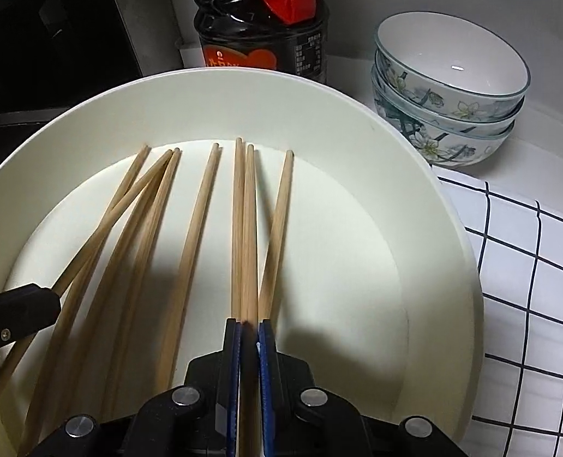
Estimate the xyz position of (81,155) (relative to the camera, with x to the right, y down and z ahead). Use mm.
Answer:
(-145, -57, 212)

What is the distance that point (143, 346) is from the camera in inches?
6.10

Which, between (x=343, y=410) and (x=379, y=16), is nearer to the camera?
(x=343, y=410)

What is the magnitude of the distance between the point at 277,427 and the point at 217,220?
144mm

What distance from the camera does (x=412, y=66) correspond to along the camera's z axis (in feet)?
0.614

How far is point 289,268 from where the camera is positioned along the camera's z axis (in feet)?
0.585

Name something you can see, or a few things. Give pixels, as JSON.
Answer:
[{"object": "checked cloth", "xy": [544, 276]}]

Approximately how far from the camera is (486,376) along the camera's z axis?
16.0 centimetres

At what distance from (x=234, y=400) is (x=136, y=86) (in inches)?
8.13

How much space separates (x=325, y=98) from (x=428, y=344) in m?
0.136

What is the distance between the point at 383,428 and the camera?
69mm

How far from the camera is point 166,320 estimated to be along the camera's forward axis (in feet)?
0.533

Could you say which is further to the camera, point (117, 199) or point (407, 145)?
point (117, 199)

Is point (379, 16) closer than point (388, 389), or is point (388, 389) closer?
point (388, 389)

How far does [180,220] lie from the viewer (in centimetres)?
19.8

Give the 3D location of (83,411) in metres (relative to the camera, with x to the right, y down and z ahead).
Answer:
(-0.101, 0.094, 0.133)

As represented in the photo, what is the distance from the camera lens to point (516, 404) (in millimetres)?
147

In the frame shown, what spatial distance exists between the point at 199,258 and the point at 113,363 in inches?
2.97
